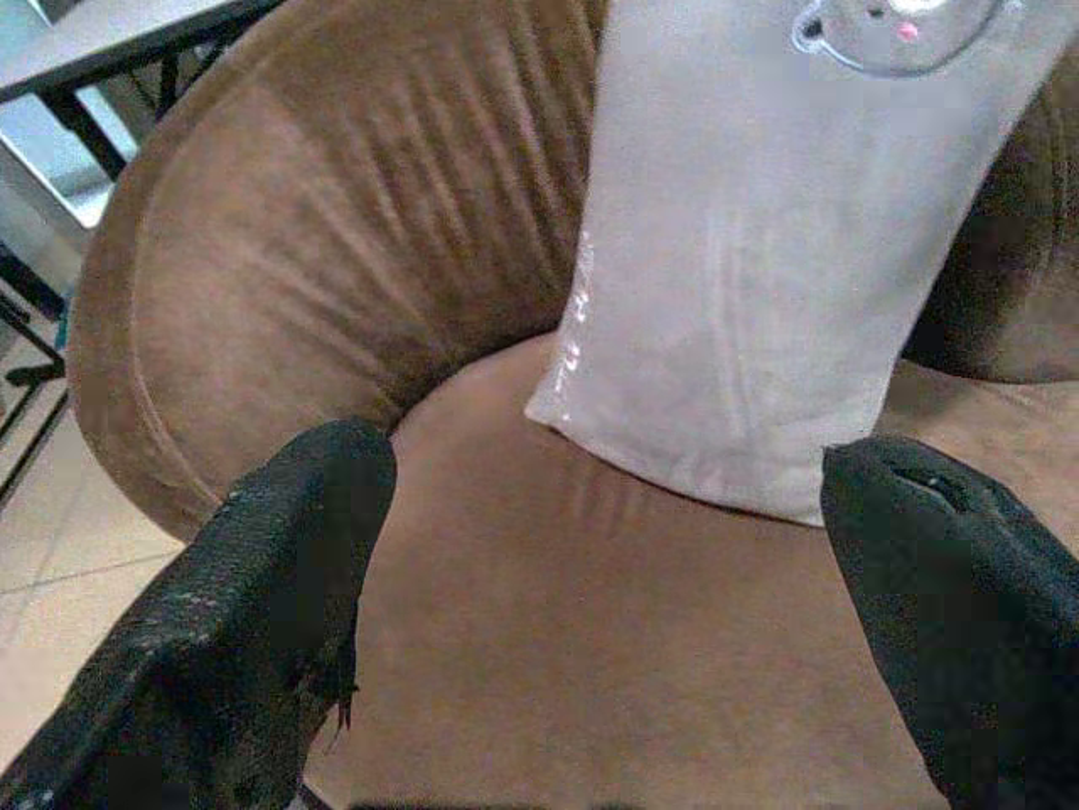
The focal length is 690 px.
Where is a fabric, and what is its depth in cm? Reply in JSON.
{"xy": [769, 228], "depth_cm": 41.4}
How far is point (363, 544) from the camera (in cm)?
8.9
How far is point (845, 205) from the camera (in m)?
0.393
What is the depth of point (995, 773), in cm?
6.7
